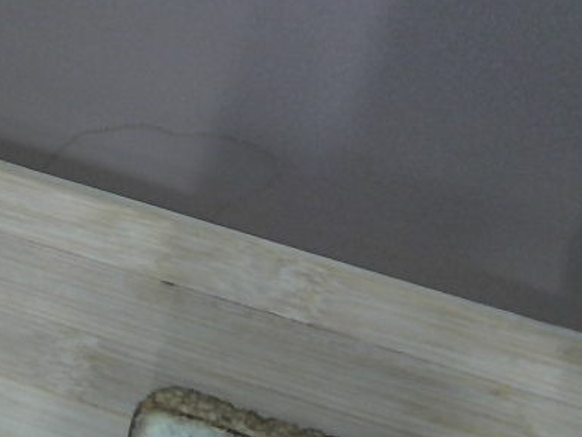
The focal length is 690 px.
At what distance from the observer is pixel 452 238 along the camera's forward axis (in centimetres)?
21.5

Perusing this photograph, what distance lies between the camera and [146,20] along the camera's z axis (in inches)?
8.83

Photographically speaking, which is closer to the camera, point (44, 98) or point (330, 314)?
point (330, 314)

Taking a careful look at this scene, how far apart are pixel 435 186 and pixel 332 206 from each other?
0.033m

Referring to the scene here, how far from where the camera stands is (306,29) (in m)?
0.216

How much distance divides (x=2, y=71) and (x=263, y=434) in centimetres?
14.6

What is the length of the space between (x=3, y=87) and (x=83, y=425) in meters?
0.114

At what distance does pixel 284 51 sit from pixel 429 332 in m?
0.097

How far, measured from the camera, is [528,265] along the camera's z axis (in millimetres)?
212

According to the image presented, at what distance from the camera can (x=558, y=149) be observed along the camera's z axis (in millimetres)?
207

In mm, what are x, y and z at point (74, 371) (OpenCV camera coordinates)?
(-69, 48, 221)

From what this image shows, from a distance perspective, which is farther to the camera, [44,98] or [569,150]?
[44,98]

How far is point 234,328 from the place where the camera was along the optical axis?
211mm

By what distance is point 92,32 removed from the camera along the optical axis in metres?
0.227

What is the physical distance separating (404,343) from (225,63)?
0.338 feet

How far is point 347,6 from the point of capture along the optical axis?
0.701 feet

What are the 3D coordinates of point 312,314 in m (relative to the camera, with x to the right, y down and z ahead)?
(0.007, 0.029, 0.207)

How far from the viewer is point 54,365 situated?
222 millimetres

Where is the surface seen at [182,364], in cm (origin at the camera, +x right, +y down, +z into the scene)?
(-3.4, 4.5, 21.5)

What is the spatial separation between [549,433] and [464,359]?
0.032 meters
